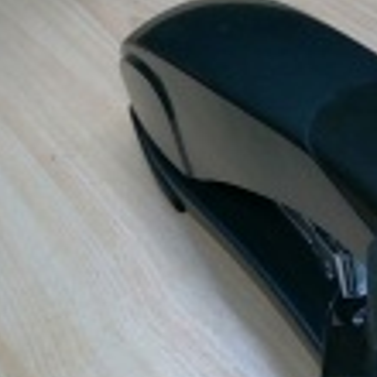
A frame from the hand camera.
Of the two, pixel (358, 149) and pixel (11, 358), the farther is pixel (11, 358).
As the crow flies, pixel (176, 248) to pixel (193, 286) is 1.9 cm.
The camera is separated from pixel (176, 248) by 25.7 cm.
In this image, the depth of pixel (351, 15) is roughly 32.3 cm.
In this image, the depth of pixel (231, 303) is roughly 23.4 cm.
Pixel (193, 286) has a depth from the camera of 24.3 cm.
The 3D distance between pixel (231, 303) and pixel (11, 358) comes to 6.9 cm.
